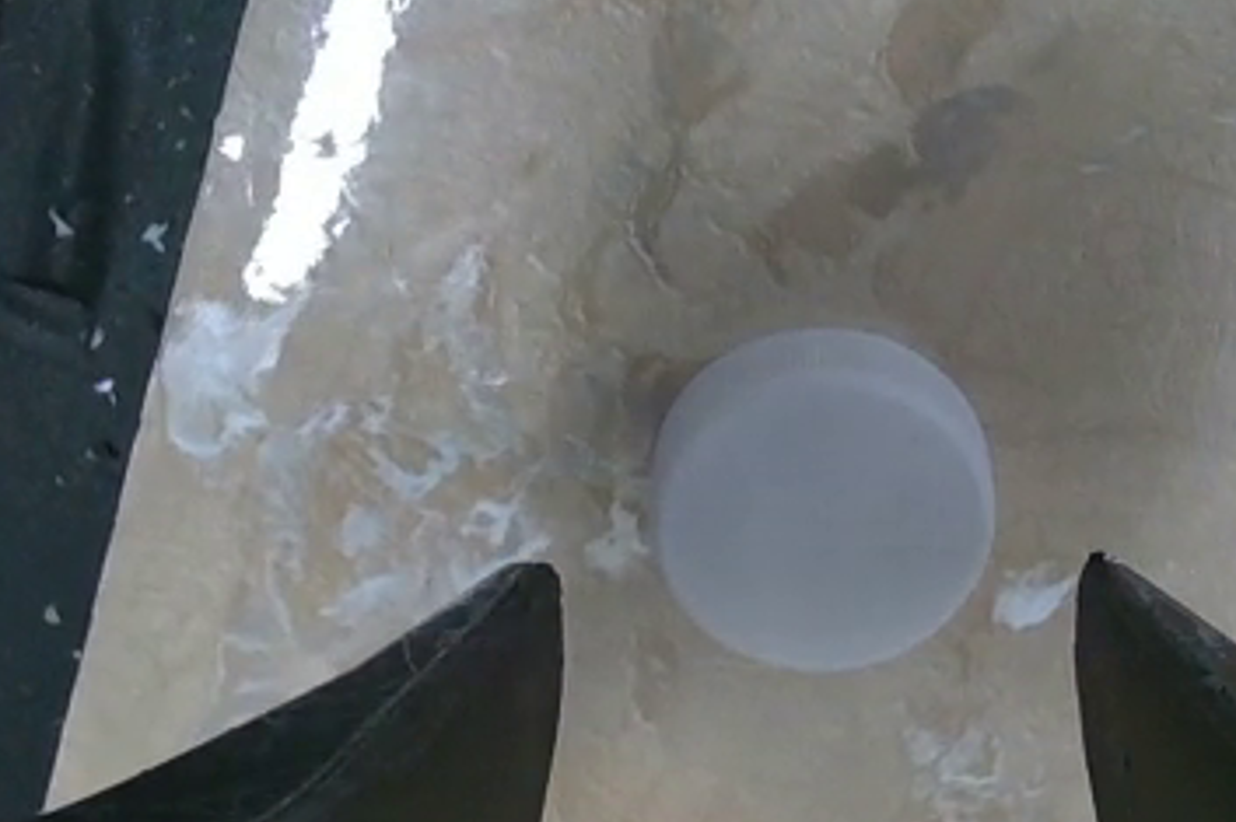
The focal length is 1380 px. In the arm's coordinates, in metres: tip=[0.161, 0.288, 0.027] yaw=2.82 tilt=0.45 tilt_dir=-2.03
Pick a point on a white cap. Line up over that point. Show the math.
White cap: pixel (824, 459)
Spot straight below the gripper: (807, 539)
Error right in the image ≈ 0.002 m
Error up in the image ≈ 0.009 m
Image right, in the arm's axes = (cos(yaw), sin(yaw)) = (cos(2.82), sin(2.82)) = (-0.949, 0.316)
Image up, in the arm's axes = (-sin(yaw), cos(yaw)) = (-0.316, -0.949)
Move = error right × image right + error up × image up = 0.002 × (-0.949, 0.316) + 0.009 × (-0.316, -0.949) = (-0.005, -0.008) m
Target = tip + move = (0.161, 0.288) + (-0.005, -0.008) = (0.156, 0.280) m
Distance to move = √((-0.005)² + (-0.008)²) = 0.009 m
Already lined up (within 0.02 m)? 0.009 < 0.02, so yes
